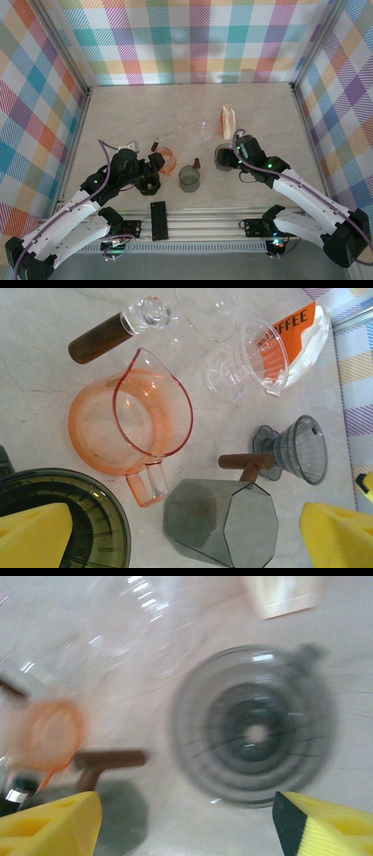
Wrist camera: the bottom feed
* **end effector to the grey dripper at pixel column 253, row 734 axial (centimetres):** 13
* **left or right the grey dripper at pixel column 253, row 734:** right
